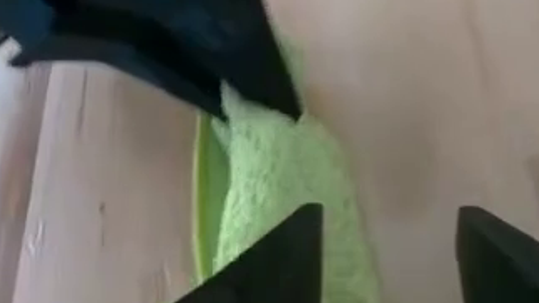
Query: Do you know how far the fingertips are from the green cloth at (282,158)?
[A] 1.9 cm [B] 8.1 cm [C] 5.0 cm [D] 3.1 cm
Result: [B]
